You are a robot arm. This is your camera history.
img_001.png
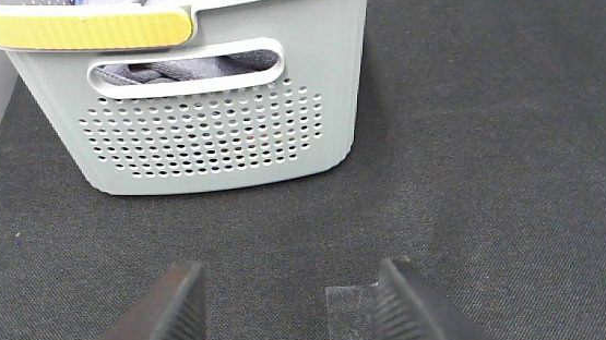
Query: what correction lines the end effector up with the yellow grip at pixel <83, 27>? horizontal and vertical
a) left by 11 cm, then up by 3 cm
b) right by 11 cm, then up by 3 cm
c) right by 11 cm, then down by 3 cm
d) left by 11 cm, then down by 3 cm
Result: a
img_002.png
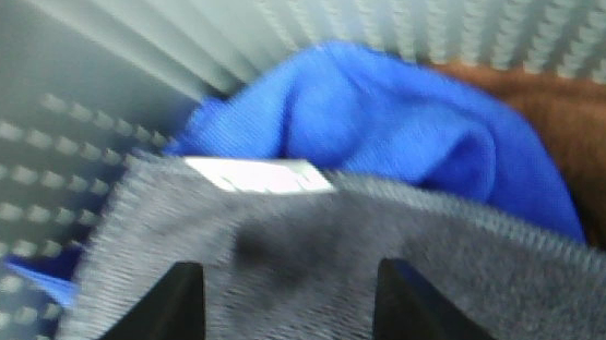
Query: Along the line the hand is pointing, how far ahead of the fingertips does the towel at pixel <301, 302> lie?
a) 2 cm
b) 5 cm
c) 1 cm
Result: a
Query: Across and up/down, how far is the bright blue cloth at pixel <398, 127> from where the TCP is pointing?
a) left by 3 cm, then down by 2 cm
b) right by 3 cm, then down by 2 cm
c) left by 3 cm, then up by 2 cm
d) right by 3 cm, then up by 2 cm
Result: d
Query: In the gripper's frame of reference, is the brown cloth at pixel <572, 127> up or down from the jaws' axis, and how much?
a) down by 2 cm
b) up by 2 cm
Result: b
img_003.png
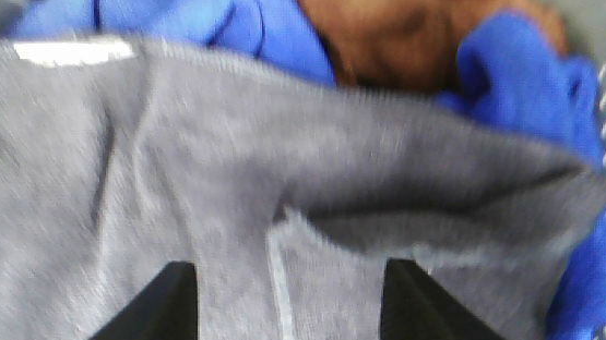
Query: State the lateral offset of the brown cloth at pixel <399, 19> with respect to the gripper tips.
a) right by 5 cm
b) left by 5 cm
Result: a
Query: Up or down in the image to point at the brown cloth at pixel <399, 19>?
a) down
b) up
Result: b
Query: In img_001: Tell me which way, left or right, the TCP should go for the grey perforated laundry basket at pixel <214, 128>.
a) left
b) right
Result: a
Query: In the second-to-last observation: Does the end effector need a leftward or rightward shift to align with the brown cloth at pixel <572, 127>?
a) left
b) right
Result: b
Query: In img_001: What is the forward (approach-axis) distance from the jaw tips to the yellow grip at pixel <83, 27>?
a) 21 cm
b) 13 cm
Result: a
